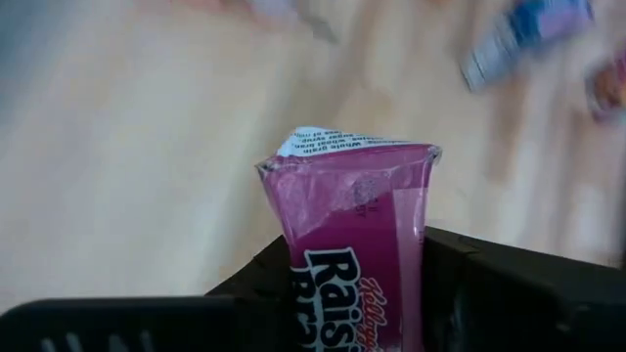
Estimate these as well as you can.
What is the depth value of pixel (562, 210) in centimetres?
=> 38.8
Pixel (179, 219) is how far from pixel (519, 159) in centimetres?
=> 42.8
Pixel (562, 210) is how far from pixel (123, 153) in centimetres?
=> 54.5
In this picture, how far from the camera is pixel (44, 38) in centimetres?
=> 41.0
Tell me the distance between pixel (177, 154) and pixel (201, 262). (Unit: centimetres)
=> 13.3
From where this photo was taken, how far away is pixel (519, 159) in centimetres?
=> 40.1
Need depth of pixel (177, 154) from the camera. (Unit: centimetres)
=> 38.7
